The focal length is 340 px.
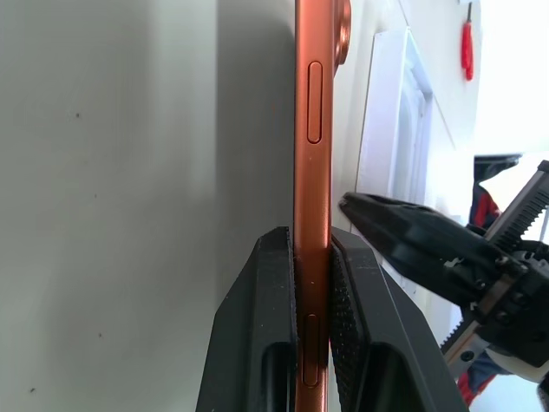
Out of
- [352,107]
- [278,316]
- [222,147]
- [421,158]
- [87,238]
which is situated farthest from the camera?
[421,158]

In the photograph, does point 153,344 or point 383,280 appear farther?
point 153,344

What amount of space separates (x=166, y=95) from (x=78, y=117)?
2.6 centimetres

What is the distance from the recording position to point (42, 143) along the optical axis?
7.5cm

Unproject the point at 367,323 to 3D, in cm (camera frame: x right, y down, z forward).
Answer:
(1.6, 2.1, 6.0)

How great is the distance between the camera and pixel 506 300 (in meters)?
0.14

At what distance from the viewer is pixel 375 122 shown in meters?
0.21

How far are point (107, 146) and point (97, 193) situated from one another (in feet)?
0.04

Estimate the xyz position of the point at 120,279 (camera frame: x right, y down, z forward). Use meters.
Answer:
(-0.041, 0.020, 0.090)

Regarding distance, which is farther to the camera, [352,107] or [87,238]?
[352,107]

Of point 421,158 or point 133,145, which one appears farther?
point 421,158

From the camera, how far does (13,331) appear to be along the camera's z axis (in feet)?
0.24

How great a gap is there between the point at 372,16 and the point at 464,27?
0.40 metres

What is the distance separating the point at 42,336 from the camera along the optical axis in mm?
77

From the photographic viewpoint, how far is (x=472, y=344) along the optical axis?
148 mm

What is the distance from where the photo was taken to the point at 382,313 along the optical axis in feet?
0.20

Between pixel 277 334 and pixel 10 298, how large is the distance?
0.06 meters

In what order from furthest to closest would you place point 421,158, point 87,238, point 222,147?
point 421,158 → point 222,147 → point 87,238

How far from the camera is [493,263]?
145 mm

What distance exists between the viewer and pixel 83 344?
0.276 feet

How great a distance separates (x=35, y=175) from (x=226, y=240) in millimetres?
60

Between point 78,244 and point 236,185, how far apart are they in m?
0.05

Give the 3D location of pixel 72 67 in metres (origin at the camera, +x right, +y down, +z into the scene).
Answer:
(-0.047, -0.032, 0.079)
